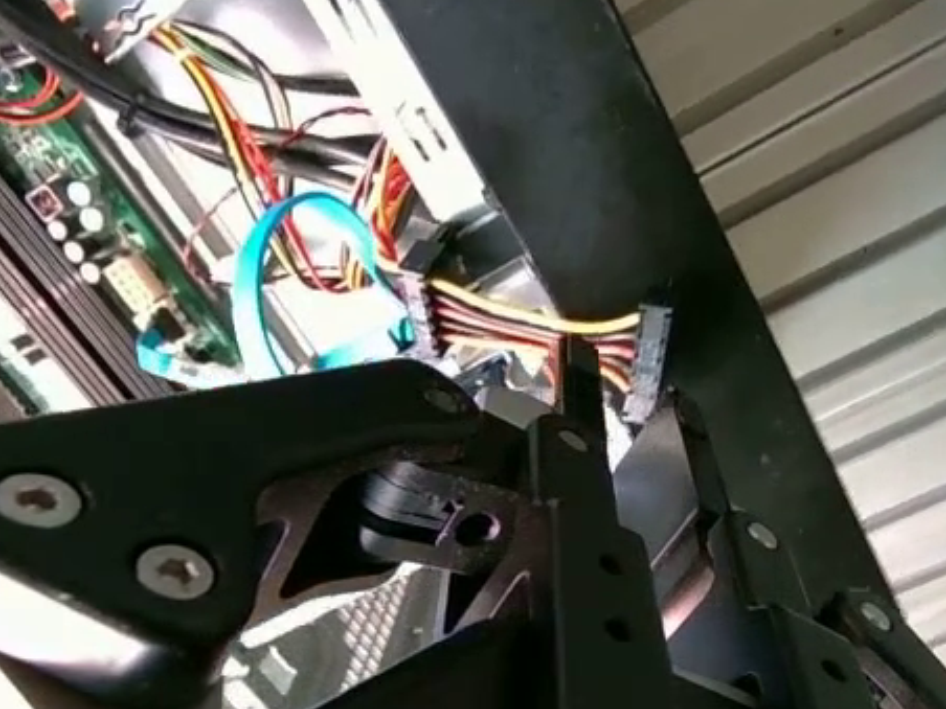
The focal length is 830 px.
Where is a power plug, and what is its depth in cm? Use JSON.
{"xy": [647, 348], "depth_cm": 15.3}
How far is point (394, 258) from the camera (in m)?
0.174
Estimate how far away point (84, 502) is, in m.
0.071
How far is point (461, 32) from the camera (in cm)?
14.6
